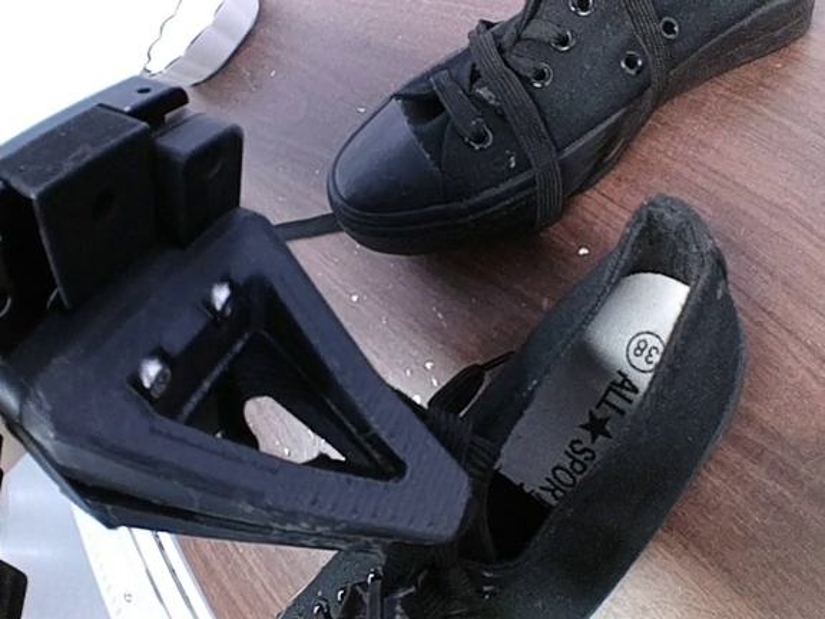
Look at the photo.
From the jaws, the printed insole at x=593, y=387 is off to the right as seen in the photo.
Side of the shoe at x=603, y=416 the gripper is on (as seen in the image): left
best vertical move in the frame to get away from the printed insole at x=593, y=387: down
